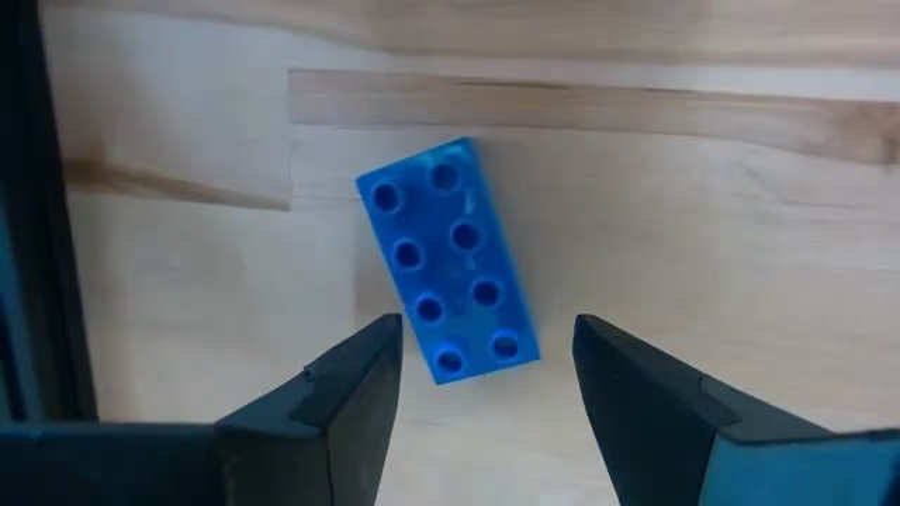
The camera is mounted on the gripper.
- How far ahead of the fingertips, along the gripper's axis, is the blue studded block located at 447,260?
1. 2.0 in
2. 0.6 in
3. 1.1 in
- 2. 0.6 in
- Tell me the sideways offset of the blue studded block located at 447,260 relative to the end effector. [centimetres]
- Left by 1.2 cm.
